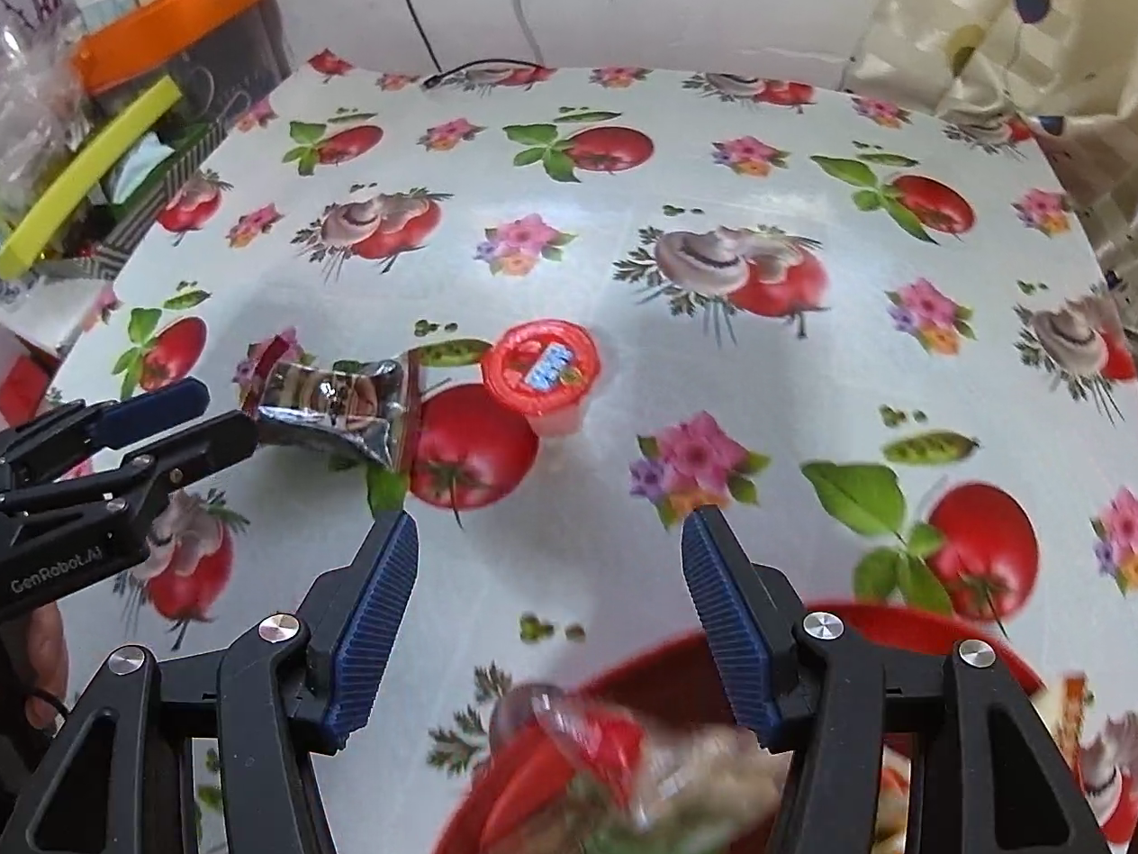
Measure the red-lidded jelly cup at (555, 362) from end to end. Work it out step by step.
True size ≈ 4.5 cm
Edges: (516, 411), (583, 329)
Apparent size = √((583 - 516)² + (411 - 329)²) = 106 px
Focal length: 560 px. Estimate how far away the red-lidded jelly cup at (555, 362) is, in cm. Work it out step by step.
Distance = focal length · true size / apparent size = 560 · 4.5 / 106 = 23.8 cm
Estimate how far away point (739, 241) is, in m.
0.307
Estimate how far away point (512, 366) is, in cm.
22.5
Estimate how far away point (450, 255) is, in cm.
33.5
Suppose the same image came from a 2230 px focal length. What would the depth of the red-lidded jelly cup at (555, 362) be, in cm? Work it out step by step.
Distance = focal length · true size / apparent size = 2230 · 4.5 / 106 = 94.7 cm
